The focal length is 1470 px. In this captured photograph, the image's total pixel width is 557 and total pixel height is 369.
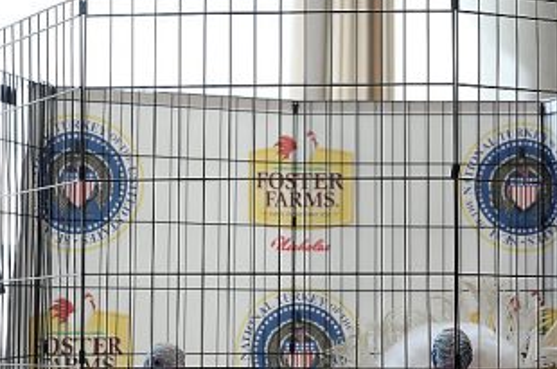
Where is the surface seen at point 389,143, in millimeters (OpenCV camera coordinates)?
(292, -109, 3876)

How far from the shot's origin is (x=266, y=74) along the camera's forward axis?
4.85 m

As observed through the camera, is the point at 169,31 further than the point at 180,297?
Yes

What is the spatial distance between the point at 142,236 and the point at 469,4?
176 centimetres

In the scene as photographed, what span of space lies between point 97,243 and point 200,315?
13.6 inches

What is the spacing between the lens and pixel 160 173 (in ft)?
12.7

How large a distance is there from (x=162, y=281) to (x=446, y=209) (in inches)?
30.6

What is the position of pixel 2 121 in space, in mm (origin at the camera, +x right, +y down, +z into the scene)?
(-718, -164, 3851)

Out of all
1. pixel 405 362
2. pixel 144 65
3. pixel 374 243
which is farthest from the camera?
pixel 144 65

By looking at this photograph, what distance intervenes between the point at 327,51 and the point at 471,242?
4.16ft

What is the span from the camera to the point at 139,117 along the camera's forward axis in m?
3.73

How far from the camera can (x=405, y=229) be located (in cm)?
364

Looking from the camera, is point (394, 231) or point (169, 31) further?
point (169, 31)

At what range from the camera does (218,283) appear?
3.83 meters

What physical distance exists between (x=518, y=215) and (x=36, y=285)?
124 centimetres

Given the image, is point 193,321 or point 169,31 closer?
point 193,321

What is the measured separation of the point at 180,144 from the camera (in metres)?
3.79

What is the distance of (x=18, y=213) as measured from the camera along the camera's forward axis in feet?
10.7

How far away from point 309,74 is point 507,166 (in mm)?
1292

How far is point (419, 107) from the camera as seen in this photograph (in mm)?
3837

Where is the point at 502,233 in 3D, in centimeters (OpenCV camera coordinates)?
(57, 12, 371)

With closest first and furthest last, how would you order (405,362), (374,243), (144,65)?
(405,362)
(374,243)
(144,65)

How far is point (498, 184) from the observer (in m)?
3.66
